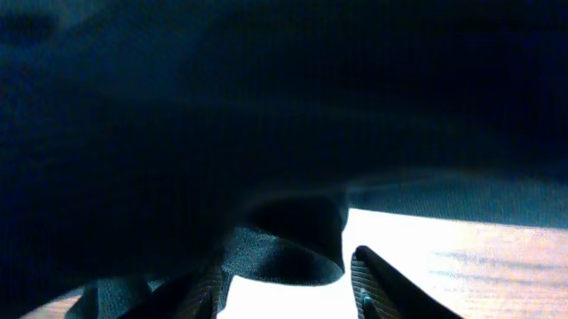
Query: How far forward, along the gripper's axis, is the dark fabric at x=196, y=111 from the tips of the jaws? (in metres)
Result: Still 0.037m.
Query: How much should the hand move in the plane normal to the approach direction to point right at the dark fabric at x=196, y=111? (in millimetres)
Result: It's 33mm left and 40mm up.
